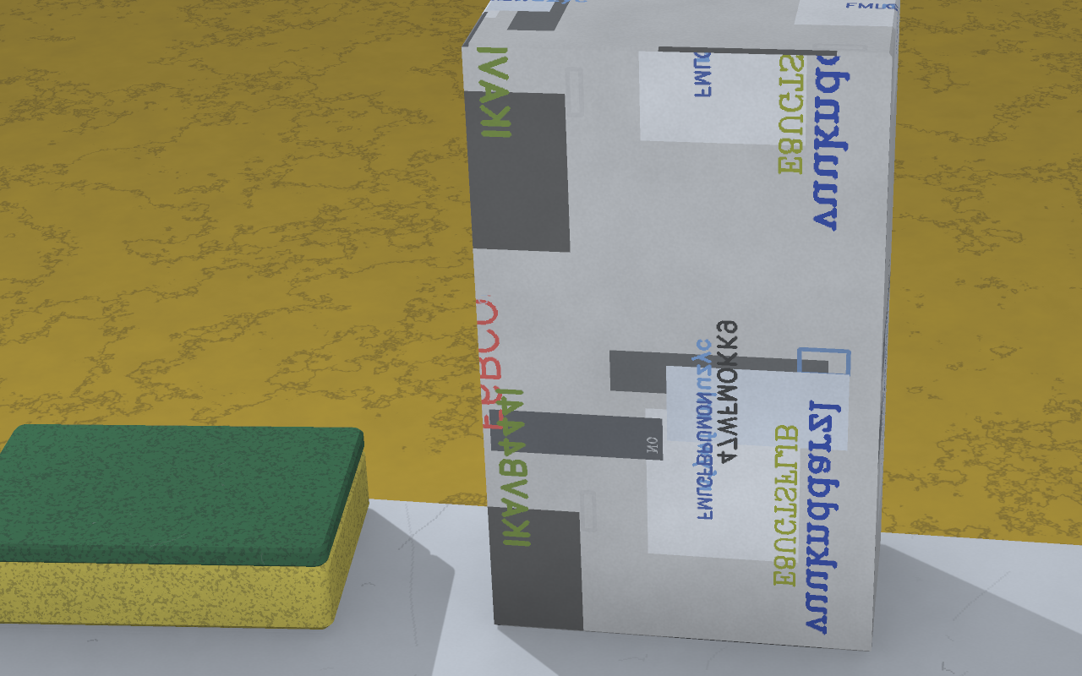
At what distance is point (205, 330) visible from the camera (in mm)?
2437

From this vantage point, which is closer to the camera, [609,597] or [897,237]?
[609,597]

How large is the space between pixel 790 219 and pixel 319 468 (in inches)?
6.85

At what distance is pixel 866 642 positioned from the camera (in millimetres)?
601

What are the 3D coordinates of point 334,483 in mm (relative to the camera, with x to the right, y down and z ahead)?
(-59, 42, 640)

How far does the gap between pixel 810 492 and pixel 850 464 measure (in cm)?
1.4

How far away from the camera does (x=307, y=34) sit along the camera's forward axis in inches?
130.68

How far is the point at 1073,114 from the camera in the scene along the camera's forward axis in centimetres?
291.3

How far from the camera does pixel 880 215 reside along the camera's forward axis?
544 mm

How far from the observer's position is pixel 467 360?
7.712 ft

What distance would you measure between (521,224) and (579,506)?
0.273 feet

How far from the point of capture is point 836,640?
0.602m

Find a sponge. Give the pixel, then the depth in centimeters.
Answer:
[179, 525], 62.2 centimeters

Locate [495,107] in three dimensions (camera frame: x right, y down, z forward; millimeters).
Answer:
(-11, -57, 549)

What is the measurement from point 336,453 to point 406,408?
160.7cm

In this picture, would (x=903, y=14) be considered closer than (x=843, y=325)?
No

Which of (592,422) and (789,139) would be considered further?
(592,422)

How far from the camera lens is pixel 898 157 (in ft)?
9.200
